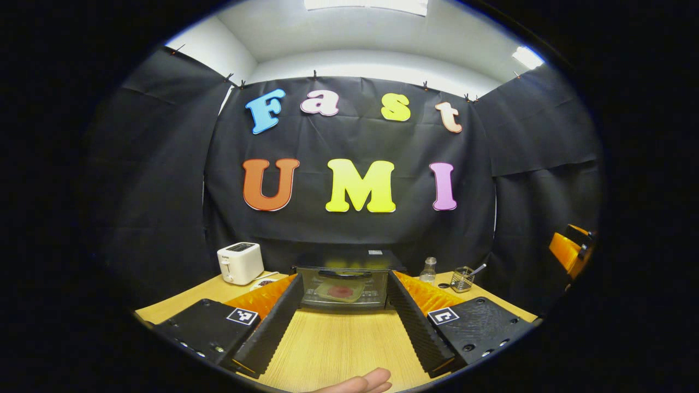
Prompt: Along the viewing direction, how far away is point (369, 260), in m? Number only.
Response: 0.498

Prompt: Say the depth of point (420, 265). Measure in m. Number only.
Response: 0.790

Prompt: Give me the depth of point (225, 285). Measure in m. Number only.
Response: 0.469

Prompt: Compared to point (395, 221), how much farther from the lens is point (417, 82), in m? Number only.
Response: 0.182

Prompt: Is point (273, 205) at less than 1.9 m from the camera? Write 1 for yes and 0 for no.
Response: 1

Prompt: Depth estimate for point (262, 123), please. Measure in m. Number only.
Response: 0.822

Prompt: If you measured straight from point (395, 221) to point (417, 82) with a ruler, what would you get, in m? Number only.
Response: 1.213

